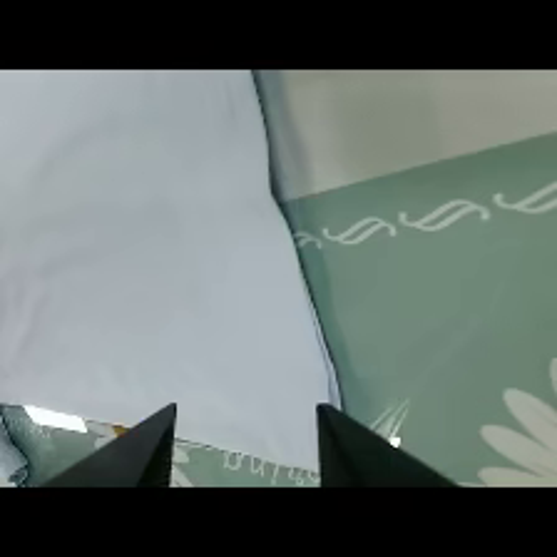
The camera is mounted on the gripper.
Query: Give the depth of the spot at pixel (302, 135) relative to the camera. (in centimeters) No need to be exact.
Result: 23
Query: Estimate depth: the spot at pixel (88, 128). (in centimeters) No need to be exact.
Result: 31
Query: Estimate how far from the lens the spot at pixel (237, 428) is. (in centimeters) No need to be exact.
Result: 34
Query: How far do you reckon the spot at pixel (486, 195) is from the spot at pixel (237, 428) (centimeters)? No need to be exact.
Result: 20
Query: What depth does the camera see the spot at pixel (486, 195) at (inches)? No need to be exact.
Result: 8
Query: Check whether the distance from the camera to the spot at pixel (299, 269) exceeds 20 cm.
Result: Yes.
